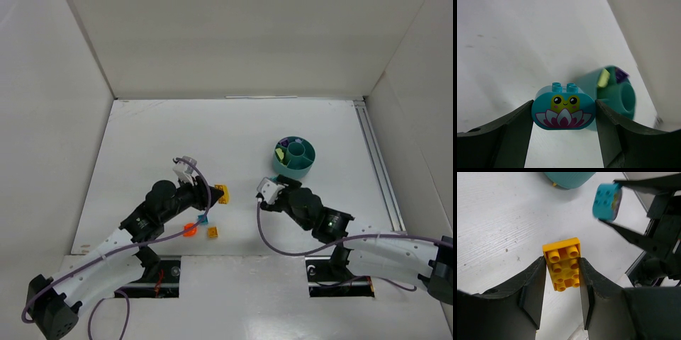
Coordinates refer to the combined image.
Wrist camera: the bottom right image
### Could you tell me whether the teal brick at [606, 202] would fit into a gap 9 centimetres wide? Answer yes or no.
Yes.

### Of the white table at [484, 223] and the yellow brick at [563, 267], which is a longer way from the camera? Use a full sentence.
Of the white table at [484, 223] and the yellow brick at [563, 267], the camera is farther from the white table.

